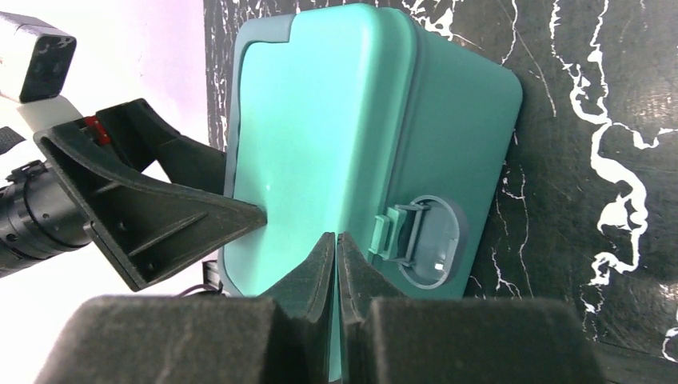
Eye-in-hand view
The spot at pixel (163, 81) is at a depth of 29.0 in.
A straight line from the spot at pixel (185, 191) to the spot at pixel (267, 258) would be 2.5 in long.
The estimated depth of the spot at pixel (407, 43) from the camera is 6.0 in.
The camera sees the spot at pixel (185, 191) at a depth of 8.1 in.
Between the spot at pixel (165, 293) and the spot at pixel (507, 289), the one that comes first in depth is the spot at pixel (507, 289).
